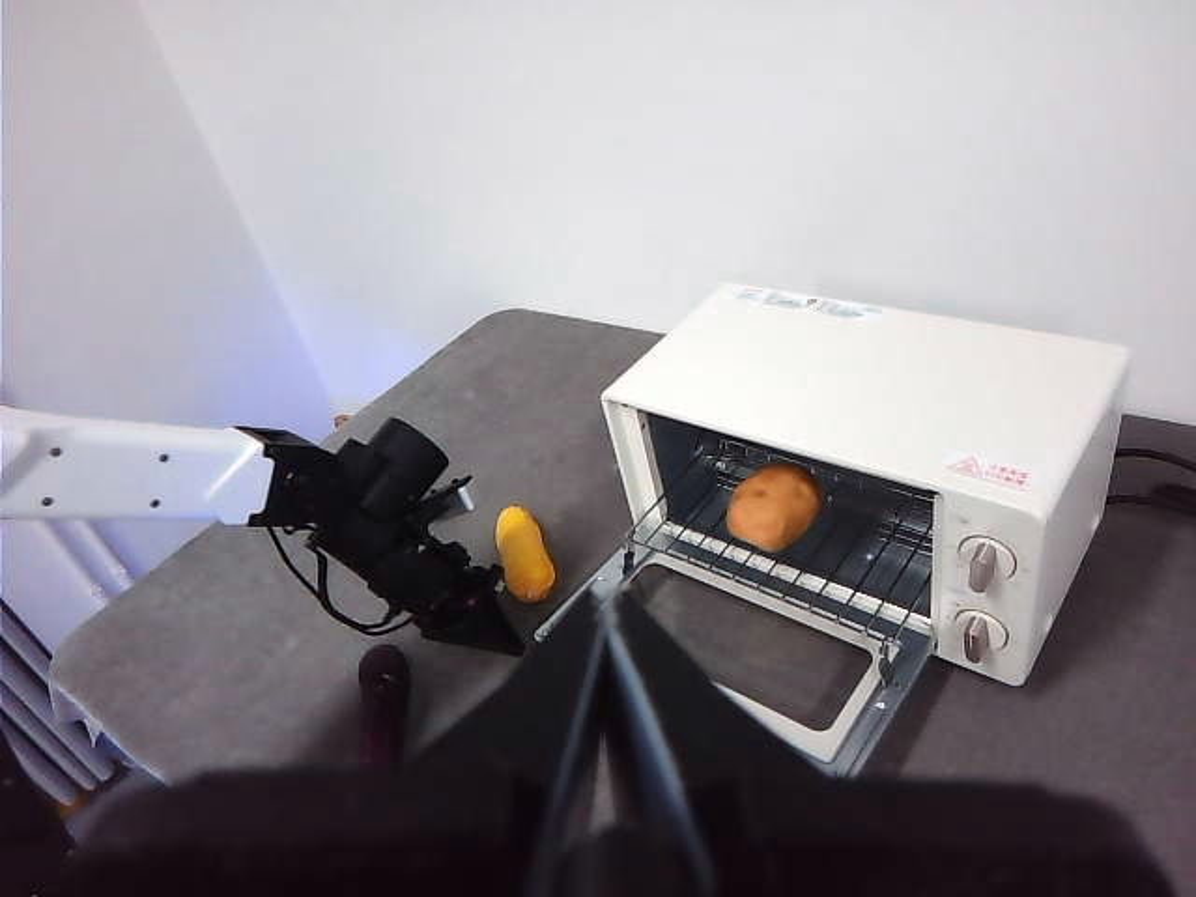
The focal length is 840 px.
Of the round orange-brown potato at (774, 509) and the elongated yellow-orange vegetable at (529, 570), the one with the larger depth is the elongated yellow-orange vegetable.
